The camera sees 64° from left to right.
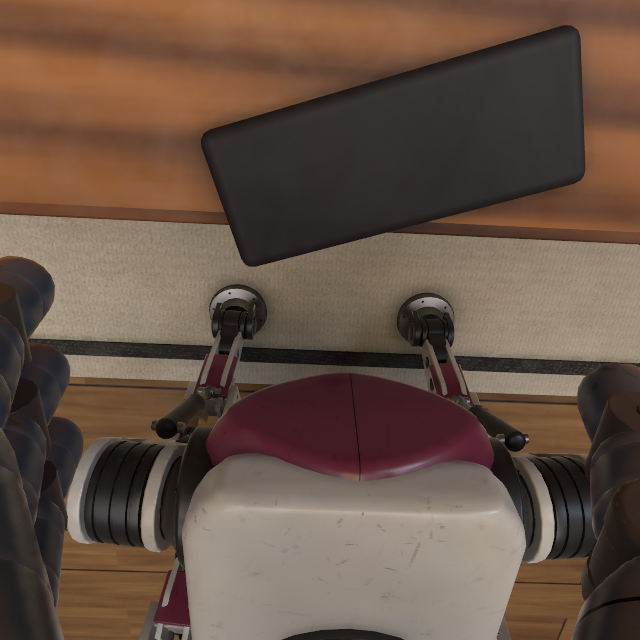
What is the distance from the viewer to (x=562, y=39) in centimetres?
24.9

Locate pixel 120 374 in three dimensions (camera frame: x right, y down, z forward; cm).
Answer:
(-36.6, 10.0, 93.7)

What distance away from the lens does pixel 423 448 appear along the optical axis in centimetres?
39.9

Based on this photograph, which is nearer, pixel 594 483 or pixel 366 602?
pixel 594 483

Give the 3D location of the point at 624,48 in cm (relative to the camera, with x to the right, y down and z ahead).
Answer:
(15.7, -14.0, 26.3)

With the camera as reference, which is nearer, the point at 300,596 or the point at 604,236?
the point at 604,236

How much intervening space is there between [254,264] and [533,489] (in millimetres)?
327

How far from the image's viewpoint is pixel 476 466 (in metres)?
0.400

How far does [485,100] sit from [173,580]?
2.201 ft

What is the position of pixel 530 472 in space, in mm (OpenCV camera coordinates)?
(189, 137, 460)

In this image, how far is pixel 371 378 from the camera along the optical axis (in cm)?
48.5

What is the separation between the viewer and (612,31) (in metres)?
0.260

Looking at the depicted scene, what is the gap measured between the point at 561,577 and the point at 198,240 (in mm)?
1142

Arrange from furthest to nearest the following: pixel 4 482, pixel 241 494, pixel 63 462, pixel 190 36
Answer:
pixel 241 494
pixel 190 36
pixel 63 462
pixel 4 482

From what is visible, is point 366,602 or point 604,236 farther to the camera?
point 366,602

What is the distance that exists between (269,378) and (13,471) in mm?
884

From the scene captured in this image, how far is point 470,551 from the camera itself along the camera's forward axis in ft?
1.229

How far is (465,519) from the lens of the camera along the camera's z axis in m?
0.361

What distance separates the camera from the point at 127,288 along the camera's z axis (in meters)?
0.861

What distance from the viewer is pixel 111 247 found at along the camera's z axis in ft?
2.720

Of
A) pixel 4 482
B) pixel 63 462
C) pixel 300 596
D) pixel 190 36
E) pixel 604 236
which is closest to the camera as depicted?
pixel 4 482

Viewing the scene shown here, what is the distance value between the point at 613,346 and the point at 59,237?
0.966 metres

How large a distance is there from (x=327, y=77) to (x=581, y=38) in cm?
13.1
